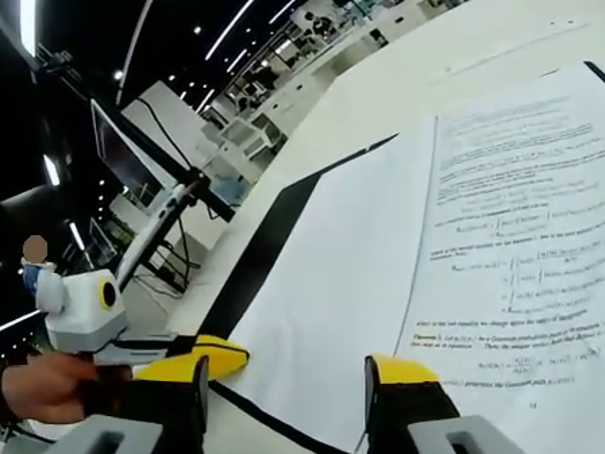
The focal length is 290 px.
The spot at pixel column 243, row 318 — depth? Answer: 279 mm
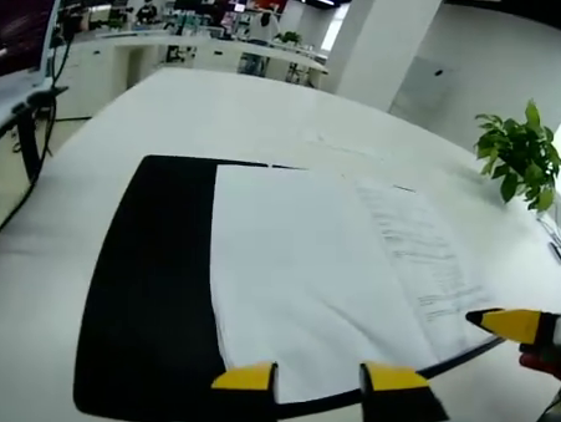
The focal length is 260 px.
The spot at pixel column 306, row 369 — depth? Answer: 162 mm
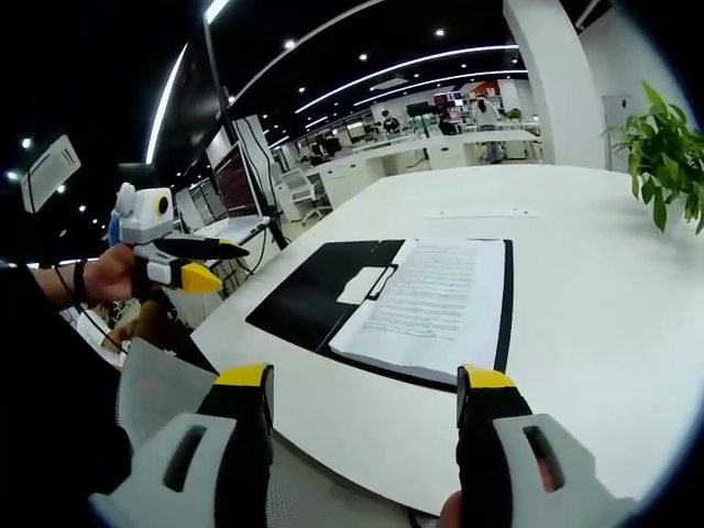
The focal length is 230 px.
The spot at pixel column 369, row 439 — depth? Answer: 194 mm
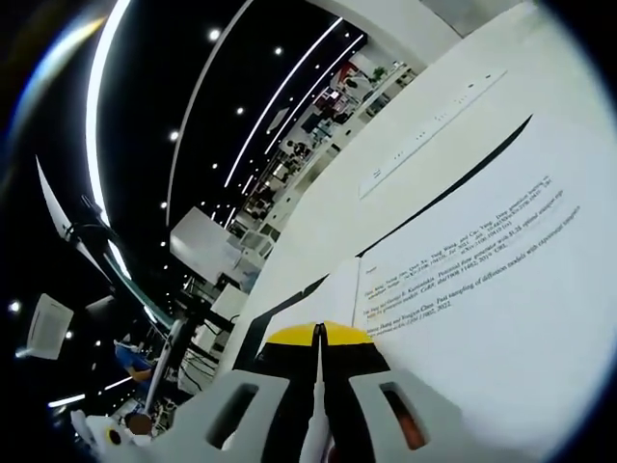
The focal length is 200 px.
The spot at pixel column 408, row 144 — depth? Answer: 259 mm
